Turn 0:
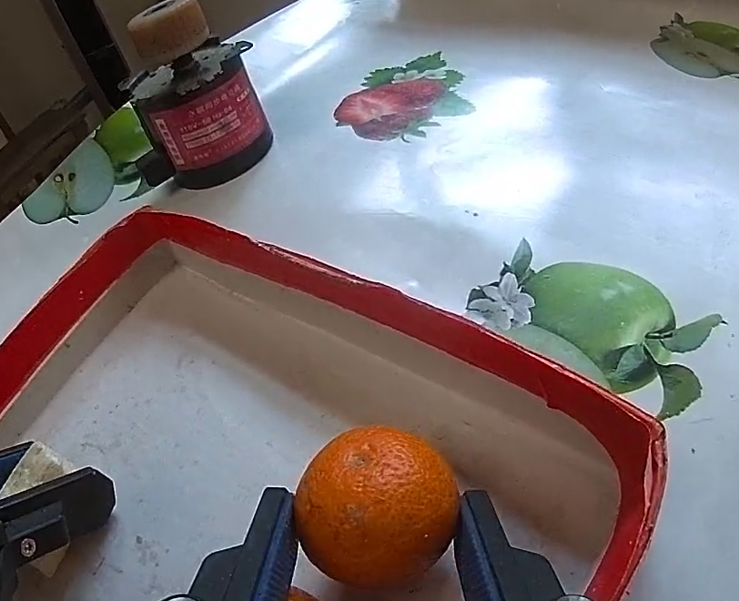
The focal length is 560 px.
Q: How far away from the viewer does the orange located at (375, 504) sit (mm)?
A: 104
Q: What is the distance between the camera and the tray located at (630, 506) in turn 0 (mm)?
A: 106
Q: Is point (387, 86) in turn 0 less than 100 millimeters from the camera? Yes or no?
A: no
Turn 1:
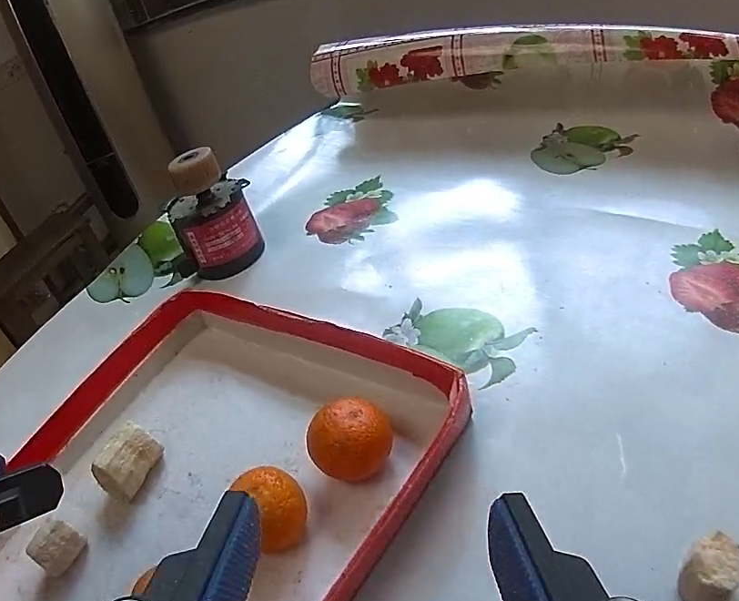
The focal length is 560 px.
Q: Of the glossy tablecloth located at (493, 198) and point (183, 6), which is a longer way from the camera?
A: point (183, 6)
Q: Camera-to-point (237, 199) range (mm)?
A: 388
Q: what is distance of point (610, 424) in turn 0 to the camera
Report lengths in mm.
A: 115
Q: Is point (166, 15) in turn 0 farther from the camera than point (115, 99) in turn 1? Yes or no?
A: no
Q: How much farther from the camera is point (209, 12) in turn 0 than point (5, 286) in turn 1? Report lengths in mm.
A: 401
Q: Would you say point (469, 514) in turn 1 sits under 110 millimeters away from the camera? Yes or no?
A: no
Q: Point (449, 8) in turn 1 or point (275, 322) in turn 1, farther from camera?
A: point (449, 8) in turn 1
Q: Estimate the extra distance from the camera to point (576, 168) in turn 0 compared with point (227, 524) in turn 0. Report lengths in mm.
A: 69
